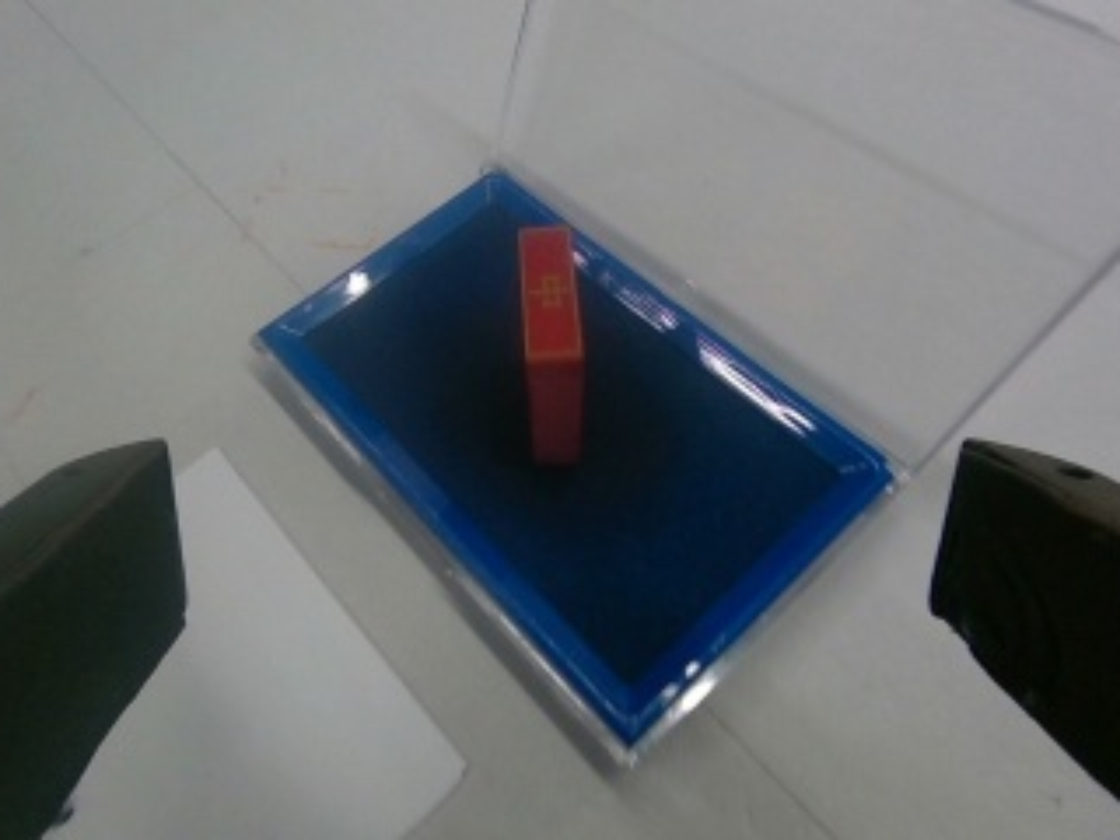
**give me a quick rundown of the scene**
A small red block with a gold-coloured mark on top stands on the dark pad of an open blue-rimmed case with a clear lid. The case sits on a pale surface with a white sheet at lower left. Two dark gripper fingers show at the left and right edges.

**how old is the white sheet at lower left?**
Can't tell from a photo.

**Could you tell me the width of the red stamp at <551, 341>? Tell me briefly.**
1.1 cm wide.

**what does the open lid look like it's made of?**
It looks like clear, see-through plastic.

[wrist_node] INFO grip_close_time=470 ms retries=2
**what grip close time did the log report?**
470 ms

